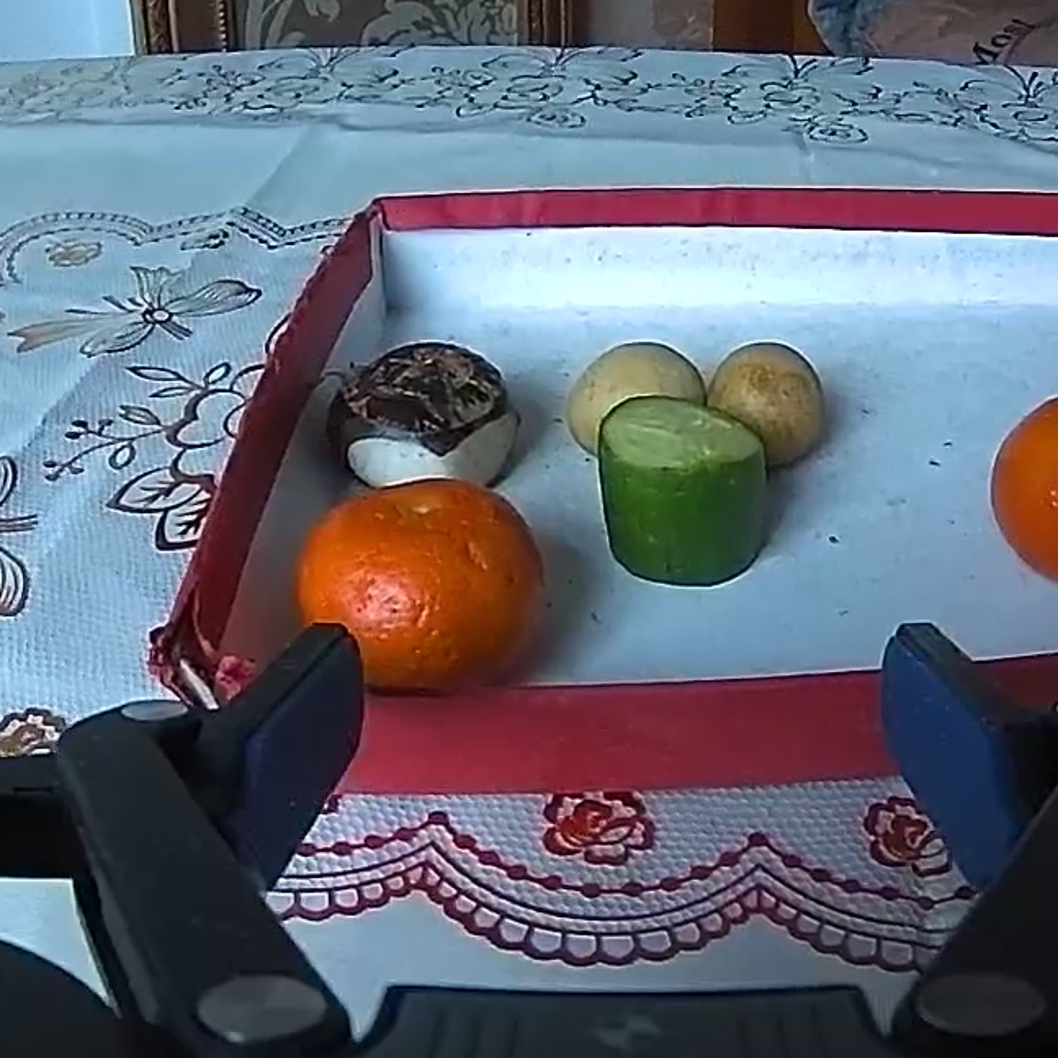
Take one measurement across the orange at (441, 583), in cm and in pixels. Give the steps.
True size: about 4.4 cm
Edge pixels: (300, 611), (542, 564)
Apparent size = sqrt((542 - 300)^2 + (611 - 564)^2) = 247 px
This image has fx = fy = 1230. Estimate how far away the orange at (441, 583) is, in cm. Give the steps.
Depth = focal length * true size / apparent size = 1230 * 4.4 / 247 = 21.9 cm
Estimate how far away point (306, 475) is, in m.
0.259
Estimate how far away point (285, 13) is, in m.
0.950
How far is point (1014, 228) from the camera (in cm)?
36.0
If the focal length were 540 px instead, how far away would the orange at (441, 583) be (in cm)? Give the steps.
Depth = focal length * true size / apparent size = 540 * 4.4 / 247 = 9.6 cm
